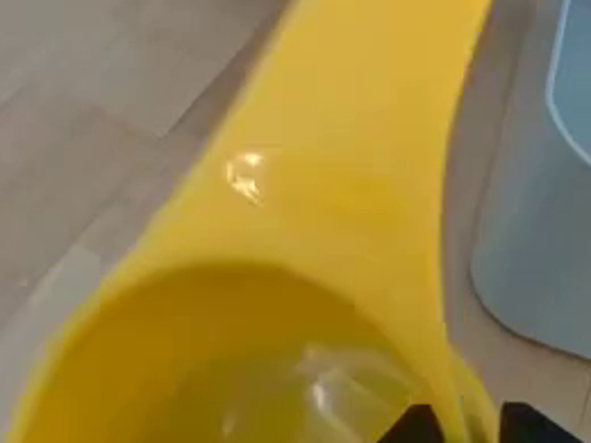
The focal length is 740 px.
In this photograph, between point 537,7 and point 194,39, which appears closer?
point 194,39

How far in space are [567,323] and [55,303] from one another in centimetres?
14.5

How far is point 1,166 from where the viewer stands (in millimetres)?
238

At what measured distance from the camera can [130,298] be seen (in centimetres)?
11.1

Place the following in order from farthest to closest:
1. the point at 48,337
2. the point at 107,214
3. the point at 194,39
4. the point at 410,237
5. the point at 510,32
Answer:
the point at 510,32 → the point at 194,39 → the point at 107,214 → the point at 48,337 → the point at 410,237

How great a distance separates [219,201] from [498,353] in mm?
137

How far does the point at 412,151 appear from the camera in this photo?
0.111 metres

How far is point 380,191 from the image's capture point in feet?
0.362

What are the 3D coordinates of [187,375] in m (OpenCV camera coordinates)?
(-0.018, 0.026, 0.125)

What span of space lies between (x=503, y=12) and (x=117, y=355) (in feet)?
0.868

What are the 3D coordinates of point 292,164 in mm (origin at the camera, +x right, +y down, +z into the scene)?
(0, -8, 115)

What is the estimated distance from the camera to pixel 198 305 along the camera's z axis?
0.116 meters

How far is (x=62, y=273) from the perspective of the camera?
0.717 feet

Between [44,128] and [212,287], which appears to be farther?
[44,128]

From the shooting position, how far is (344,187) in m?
0.112

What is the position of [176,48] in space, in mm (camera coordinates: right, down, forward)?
(-41, -61, 279)

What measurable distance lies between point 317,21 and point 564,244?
0.096 meters

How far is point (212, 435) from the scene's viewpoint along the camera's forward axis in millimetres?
129

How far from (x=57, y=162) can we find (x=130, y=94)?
0.037m

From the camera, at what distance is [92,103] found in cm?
25.8

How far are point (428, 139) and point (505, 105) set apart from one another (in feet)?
0.631

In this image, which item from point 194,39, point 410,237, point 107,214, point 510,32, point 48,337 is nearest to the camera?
point 410,237

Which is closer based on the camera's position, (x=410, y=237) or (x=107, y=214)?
(x=410, y=237)
